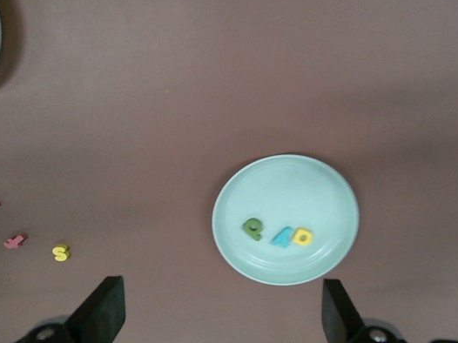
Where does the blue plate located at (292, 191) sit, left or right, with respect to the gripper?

right

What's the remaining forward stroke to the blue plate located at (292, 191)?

0.303 meters

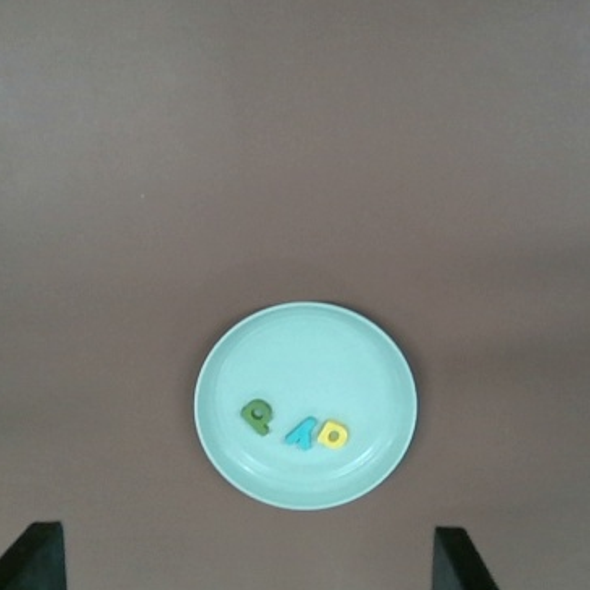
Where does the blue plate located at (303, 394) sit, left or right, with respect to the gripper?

right

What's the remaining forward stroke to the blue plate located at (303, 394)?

0.408 meters

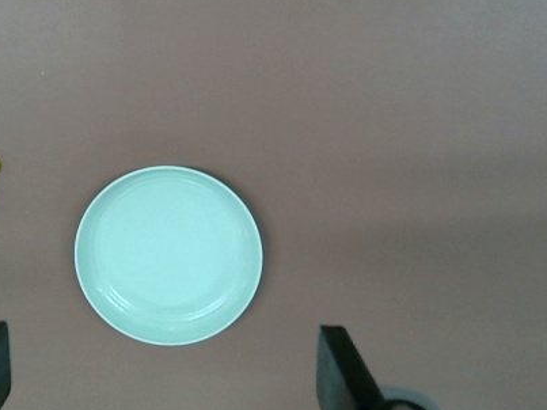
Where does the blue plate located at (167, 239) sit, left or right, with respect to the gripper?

left

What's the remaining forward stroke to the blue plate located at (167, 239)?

0.399 meters

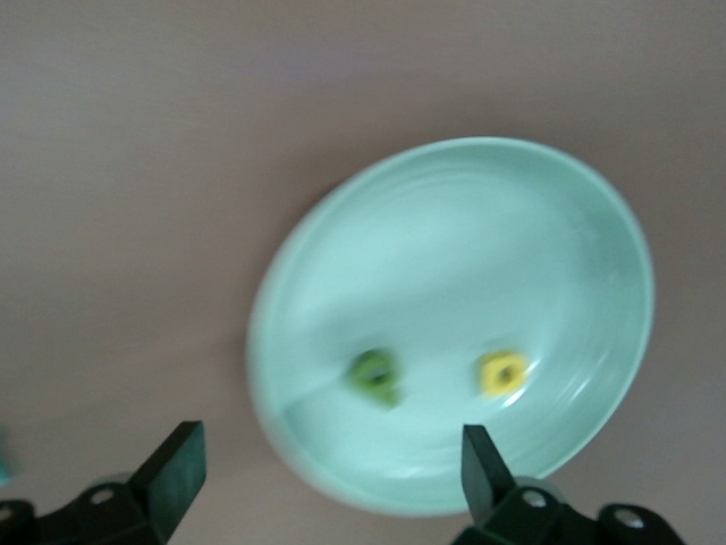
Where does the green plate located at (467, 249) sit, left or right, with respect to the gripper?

right

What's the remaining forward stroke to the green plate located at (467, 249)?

0.060 meters

